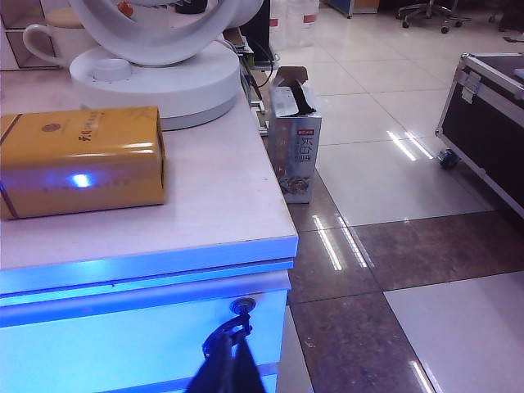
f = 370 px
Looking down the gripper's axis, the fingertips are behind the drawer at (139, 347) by 15.6 cm.
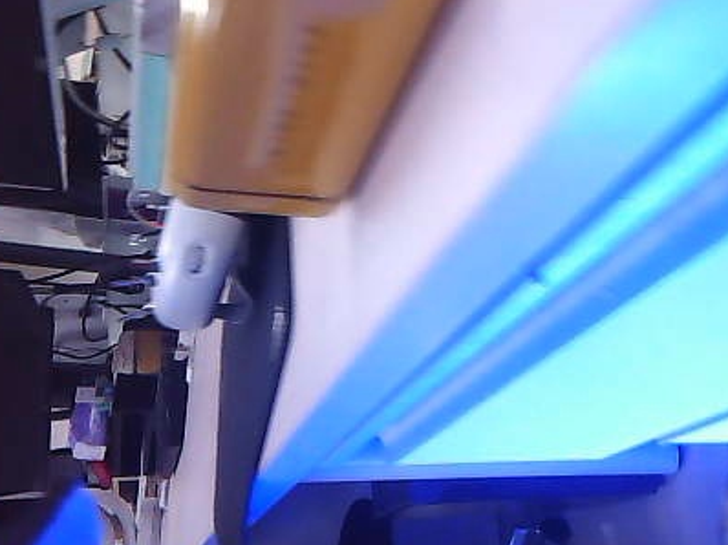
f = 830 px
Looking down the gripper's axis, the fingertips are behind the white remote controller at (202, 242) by 29.8 cm.
